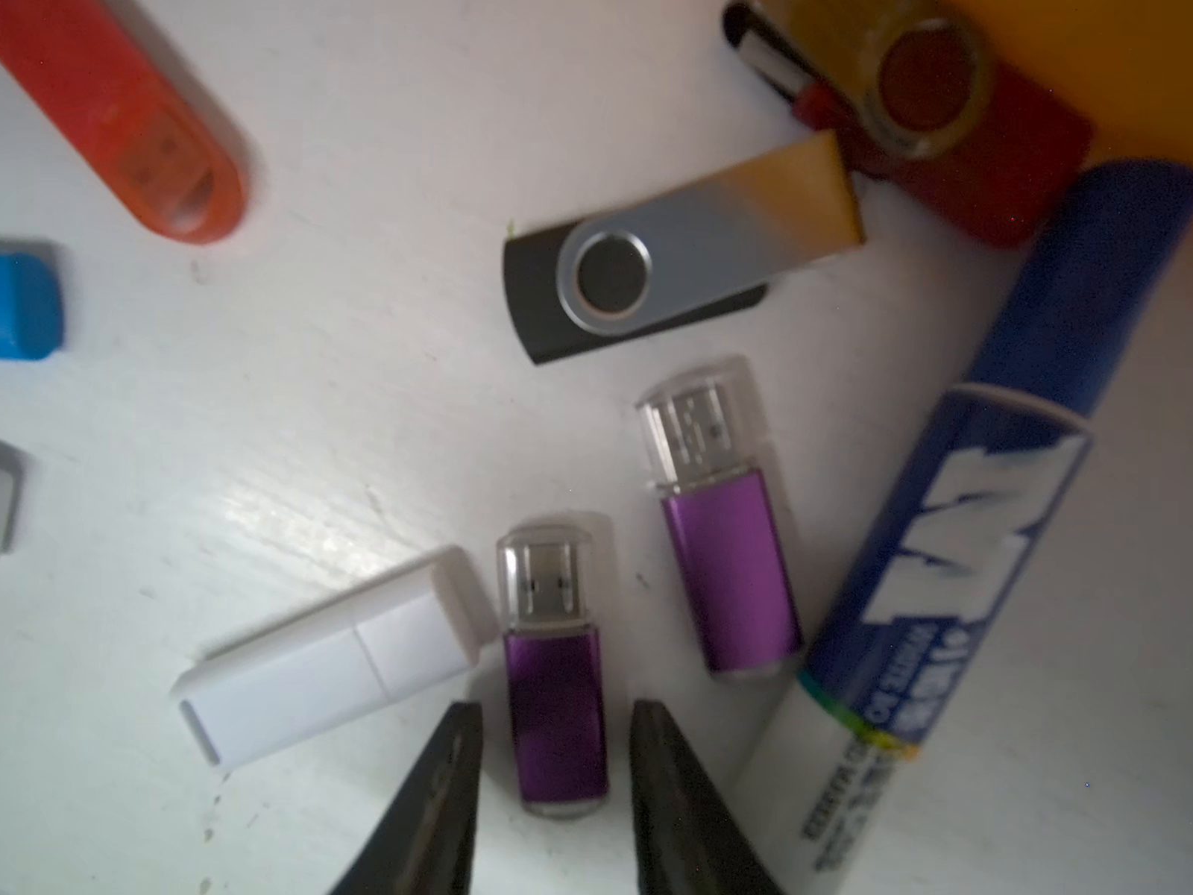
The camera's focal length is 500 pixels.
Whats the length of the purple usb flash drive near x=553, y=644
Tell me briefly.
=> Looks like 5.2 cm.
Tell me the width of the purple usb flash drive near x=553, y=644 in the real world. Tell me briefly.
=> Looks like 1.7 cm.
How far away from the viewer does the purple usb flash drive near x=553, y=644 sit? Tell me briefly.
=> Depth: 8.8 cm.
